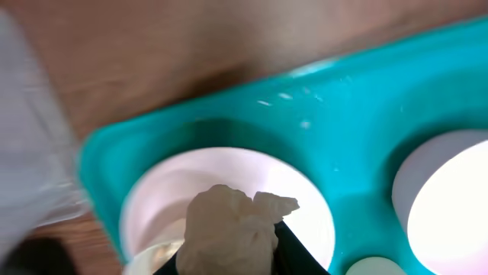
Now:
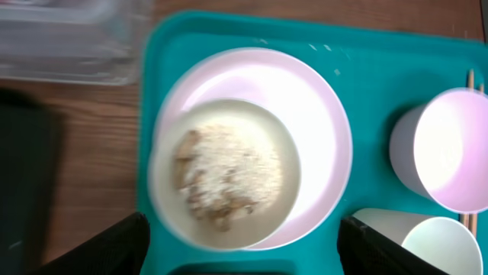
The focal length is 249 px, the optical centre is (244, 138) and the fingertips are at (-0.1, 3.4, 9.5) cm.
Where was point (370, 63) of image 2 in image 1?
[355, 94]
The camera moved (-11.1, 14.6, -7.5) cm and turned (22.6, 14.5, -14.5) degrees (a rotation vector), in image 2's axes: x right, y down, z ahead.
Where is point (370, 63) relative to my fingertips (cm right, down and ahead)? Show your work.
Match in image 1: (355, 94)
Lens distortion: small
Corrected for the turn = (355, 94) rotated by (-22.6, -14.5, 14.5) degrees = (282, 213)
Parallax in y = 213 − 63 = 150 px
Pixels from centre = 213 − 138 = 75 px
Depth = (focal length × move down − pixels from centre × move ahead) / parallax = (249 × 14.6 − 75 × (-7.5)) / 150 = (3635.4 − (-562.5)) / 150 = 4197.9 / 150 = 28.0 cm
Right of the camera ≈ 14.4 cm
Down from the camera ≈ -8.5 cm
Offset = (right, down, depth) − fingertips = (14.4, -8.5, 28.0) − (-0.1, 3.4, 9.5) = (14.5, -11.9, 18.5) cm
Would the fingertips close on that exact spot? no
